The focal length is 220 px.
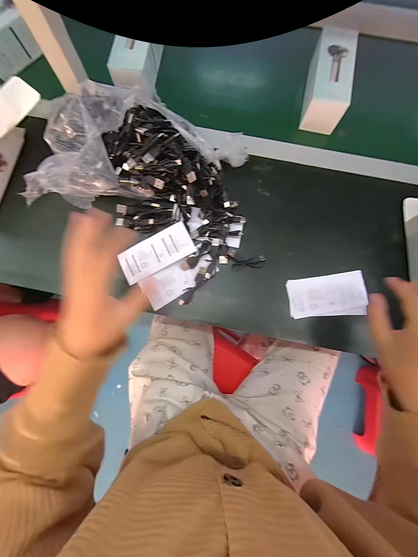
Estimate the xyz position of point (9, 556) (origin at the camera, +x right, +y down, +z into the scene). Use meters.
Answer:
(-0.154, 0.215, 0.170)

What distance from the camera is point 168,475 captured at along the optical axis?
25.8cm

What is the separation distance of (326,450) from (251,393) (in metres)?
0.985

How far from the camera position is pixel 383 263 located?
0.358m

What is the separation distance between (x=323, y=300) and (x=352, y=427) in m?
1.044

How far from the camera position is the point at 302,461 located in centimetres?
39.9

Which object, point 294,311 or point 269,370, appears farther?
point 269,370

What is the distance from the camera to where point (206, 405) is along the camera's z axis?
41.1cm

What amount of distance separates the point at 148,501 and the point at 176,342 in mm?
300

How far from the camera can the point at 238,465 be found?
0.344 m

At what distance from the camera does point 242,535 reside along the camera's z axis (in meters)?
0.199

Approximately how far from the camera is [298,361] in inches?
18.64

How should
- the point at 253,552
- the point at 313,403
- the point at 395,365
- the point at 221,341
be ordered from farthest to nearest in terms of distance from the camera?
the point at 221,341 > the point at 313,403 > the point at 395,365 > the point at 253,552

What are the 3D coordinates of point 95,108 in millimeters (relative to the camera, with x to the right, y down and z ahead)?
(-148, -223, 288)

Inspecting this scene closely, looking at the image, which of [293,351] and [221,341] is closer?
[293,351]

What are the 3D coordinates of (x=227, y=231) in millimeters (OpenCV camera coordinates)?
(30, -76, 356)

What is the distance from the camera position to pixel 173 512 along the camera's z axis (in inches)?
8.27

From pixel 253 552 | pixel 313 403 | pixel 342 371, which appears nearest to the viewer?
pixel 253 552

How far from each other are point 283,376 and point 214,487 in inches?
10.98

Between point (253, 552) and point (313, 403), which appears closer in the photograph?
point (253, 552)

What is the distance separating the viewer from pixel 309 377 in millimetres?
461

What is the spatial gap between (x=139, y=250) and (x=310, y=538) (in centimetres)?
38.1

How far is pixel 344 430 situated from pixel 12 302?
58.90 inches
